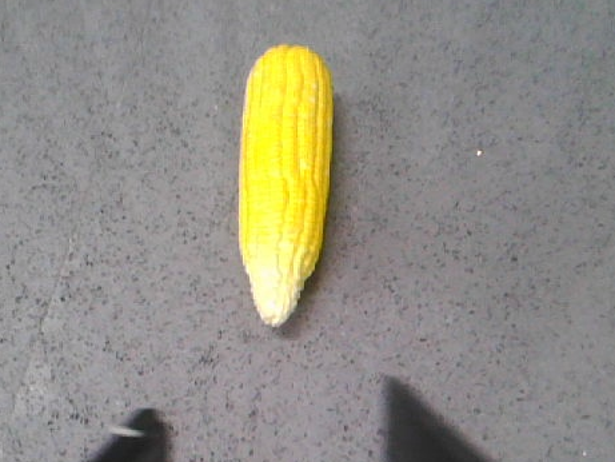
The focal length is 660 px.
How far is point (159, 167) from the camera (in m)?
0.392
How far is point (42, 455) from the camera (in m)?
0.288
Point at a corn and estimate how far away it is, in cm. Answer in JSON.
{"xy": [286, 156], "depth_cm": 33.3}
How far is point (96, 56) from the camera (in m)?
0.456
